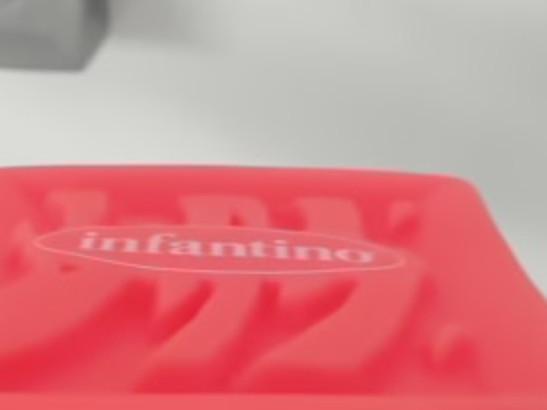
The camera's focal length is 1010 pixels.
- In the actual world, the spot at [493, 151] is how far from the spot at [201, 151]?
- About 3.2 inches
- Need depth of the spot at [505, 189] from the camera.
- About 11.2 inches
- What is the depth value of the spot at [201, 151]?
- About 11.0 inches
